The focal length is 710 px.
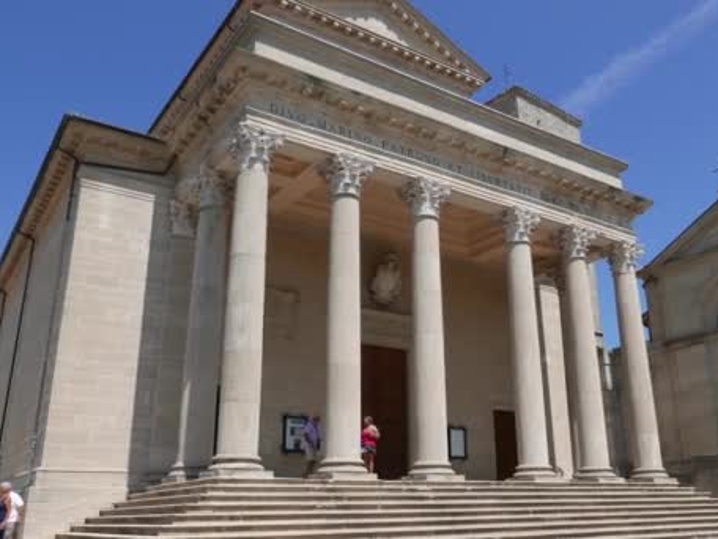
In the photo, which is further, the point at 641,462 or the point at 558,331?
the point at 558,331

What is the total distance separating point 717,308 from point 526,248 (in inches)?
461

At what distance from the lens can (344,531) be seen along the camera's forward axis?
11010 mm

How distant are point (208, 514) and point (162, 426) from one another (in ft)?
18.3

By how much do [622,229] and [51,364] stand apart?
1551 cm

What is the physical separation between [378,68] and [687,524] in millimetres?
12440

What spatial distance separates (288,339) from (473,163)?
6.73m

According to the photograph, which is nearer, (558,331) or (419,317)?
(419,317)

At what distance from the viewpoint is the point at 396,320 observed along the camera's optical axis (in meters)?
21.2

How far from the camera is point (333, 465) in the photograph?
13256mm

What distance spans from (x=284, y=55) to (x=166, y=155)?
3934 millimetres

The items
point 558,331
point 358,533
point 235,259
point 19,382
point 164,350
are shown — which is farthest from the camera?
point 558,331

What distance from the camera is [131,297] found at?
16367 mm

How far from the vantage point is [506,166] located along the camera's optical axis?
18.4 meters

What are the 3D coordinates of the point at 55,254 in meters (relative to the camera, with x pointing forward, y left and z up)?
(17.83, 7.36, 0.37)

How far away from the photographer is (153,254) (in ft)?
55.8

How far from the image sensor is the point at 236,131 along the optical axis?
14.6 m

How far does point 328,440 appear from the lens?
1357 cm

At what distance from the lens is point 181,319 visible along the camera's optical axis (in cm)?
1668

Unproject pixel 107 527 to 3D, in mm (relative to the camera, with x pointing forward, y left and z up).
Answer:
(12787, 4393, -4516)

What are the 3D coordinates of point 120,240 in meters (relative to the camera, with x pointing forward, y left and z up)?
(16.67, 5.45, 0.67)

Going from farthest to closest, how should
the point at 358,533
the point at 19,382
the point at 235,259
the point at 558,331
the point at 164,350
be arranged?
the point at 558,331, the point at 19,382, the point at 164,350, the point at 235,259, the point at 358,533
